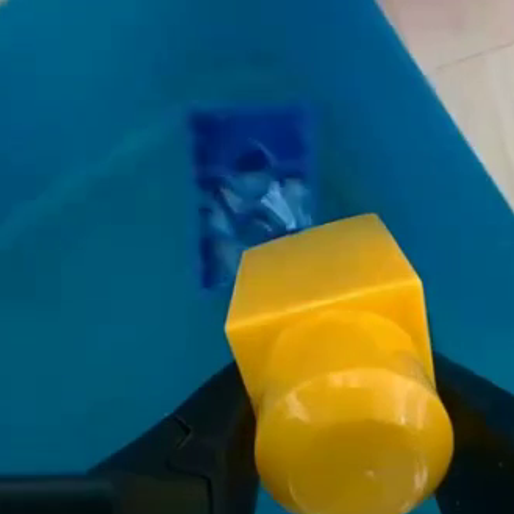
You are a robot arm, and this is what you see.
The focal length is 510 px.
Are my finger tips less than 9.2 inches off from the teal bin at (7, 319)?
Answer: yes
